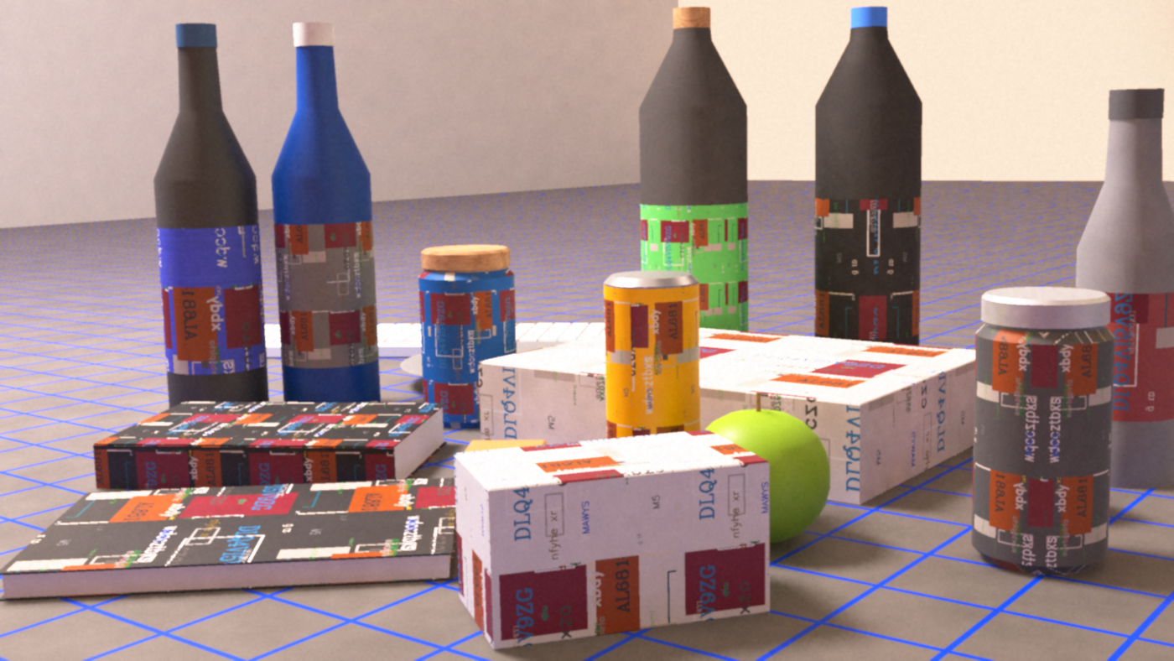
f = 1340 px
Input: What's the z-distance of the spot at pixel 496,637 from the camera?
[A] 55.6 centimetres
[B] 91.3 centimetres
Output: A
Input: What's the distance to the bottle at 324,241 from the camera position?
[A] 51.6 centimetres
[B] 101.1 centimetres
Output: B
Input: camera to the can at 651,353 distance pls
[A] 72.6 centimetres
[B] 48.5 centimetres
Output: A
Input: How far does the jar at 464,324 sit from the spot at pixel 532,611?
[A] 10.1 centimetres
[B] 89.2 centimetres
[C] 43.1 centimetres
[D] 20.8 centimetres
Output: C
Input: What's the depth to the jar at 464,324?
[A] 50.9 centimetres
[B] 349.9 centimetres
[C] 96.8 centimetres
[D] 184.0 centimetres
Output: C
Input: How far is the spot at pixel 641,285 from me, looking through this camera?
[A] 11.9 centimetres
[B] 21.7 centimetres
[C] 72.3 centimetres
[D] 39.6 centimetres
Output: C
